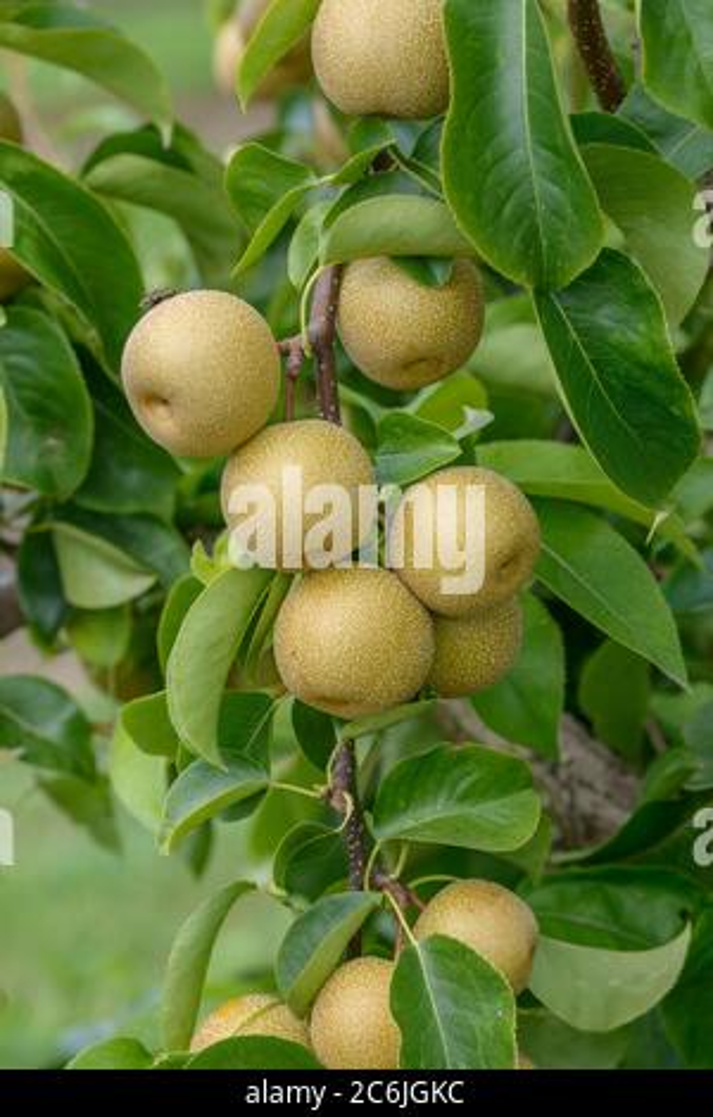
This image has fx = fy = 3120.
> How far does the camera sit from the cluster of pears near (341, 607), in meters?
1.35 m, roughly.
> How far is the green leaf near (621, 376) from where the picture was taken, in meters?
I'd estimate 1.37 m.
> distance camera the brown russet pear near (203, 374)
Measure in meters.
It's 1.34 m away.
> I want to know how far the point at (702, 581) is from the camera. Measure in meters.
Close to 1.81 m.
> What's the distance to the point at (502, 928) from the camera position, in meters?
That's 1.41 m.
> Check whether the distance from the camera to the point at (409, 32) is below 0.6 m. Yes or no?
No.
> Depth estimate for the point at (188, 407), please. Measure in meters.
It's 1.35 m away.
